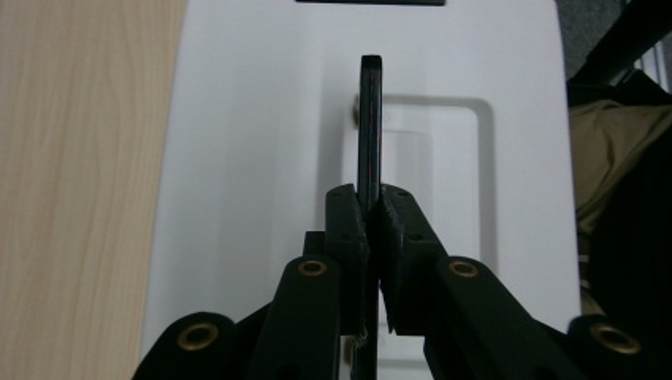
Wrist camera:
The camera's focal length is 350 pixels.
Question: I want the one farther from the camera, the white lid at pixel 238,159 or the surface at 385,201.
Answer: the white lid at pixel 238,159

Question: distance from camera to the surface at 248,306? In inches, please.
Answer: Its depth is about 5.7in.

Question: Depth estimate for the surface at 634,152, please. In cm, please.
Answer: It's roughly 36.1cm from the lens.

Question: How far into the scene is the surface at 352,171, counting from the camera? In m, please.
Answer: Around 0.161m.

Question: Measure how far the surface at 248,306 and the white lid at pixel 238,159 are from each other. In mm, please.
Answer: About 67mm.

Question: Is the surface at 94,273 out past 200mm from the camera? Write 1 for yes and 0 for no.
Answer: 1

